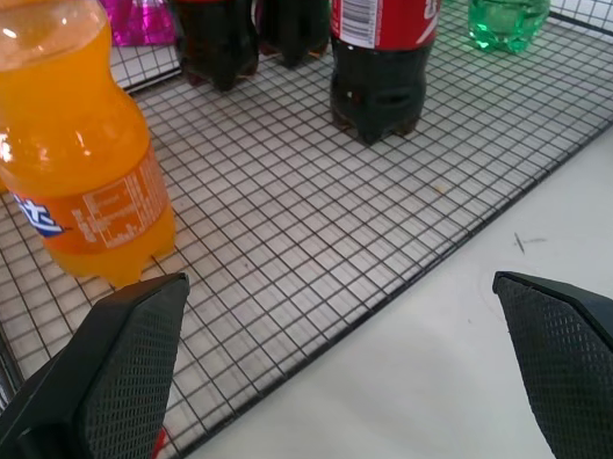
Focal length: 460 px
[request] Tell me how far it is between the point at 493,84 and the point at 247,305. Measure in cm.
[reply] 26.0
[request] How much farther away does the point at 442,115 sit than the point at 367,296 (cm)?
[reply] 10.2
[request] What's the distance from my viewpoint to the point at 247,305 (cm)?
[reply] 22.4
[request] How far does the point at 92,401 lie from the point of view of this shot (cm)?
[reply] 6.0
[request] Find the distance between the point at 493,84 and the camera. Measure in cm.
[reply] 35.2
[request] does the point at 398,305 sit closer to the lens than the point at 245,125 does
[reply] yes
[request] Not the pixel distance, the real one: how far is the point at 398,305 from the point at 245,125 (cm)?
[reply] 17.4
